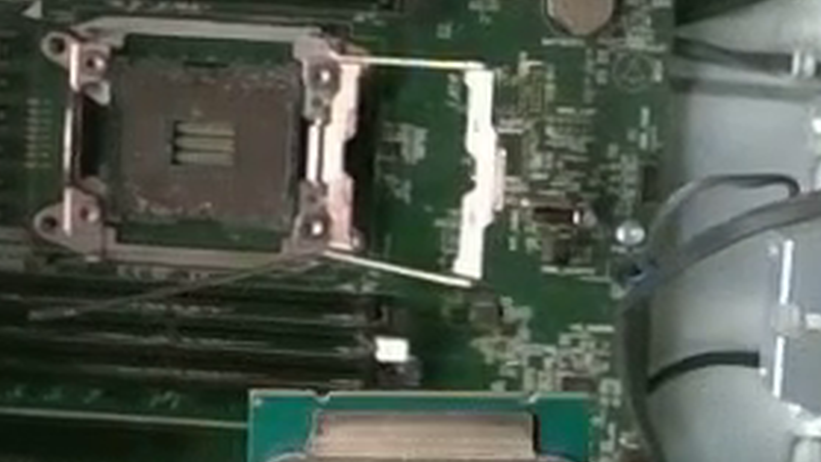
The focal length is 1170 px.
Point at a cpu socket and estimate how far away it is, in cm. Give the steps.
Pixel: (207, 128)
Edge pixels: (63, 142), (348, 142)
Size in pixels = 348 - 63 = 285 px
Actual size ≈ 8.9 cm
Depth = focal length × actual size / size in pixels = 1170 × 8.9 / 285 = 36.5 cm
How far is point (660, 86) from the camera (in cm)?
36.7
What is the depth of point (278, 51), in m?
0.364
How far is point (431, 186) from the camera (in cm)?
36.8
